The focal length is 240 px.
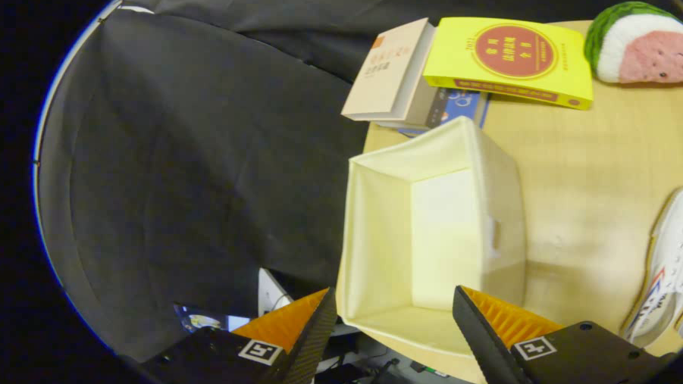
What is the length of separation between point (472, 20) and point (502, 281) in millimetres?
470

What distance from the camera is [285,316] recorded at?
0.365ft

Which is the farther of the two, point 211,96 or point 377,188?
point 211,96

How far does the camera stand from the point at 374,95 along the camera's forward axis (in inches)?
16.79

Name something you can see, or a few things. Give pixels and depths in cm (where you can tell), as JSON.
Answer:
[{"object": "light wooden worktop", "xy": [588, 163], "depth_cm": 19.2}, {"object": "black cloth wall", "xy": [195, 157], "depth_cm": 70.9}, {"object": "yellow book", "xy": [512, 59], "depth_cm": 23.8}, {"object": "plush watermelon slice", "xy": [646, 46]}, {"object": "storage box", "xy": [430, 232], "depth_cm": 37.8}]

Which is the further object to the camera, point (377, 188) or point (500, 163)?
point (377, 188)

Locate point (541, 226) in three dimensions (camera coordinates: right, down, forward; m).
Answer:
(0.257, 0.057, 0.238)

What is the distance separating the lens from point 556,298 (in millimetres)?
190

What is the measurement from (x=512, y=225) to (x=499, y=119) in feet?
0.74

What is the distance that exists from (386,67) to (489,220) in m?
0.40

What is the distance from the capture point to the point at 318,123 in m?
0.85

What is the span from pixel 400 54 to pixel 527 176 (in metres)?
0.35

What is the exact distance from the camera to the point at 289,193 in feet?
2.89

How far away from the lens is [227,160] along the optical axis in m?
0.76

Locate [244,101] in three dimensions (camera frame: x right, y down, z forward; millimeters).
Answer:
(-345, -335, 725)

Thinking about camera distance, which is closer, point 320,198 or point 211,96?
point 211,96

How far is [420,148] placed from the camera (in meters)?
0.29

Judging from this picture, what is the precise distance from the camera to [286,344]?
0.09 metres
